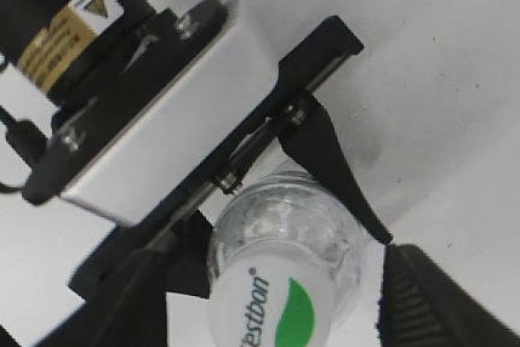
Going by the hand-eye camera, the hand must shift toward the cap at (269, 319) down.
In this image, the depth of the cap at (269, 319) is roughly 0.162 metres.
